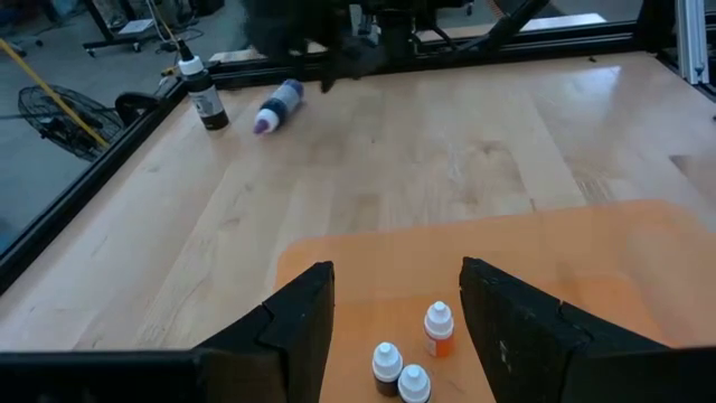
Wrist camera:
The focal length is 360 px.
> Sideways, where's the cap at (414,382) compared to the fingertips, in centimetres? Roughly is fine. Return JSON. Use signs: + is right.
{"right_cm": 2}
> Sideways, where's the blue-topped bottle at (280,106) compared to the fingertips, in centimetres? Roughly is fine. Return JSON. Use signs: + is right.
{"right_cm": -12}
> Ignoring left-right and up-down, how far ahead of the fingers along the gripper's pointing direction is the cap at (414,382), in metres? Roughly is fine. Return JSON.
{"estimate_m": 0.05}
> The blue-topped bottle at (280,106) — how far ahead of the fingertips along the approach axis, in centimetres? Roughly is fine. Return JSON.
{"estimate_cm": 41}
